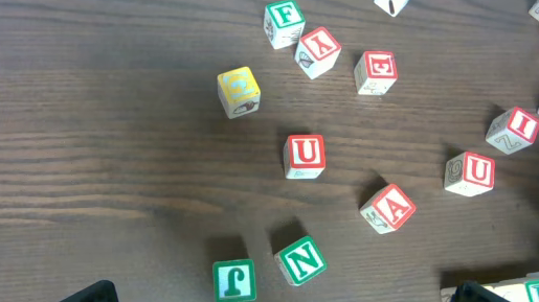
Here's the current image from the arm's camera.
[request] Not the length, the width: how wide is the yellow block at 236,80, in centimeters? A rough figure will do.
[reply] 3 cm
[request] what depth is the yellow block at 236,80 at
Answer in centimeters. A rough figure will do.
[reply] 30 cm
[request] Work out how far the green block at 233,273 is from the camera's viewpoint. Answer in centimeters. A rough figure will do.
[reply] 25 cm
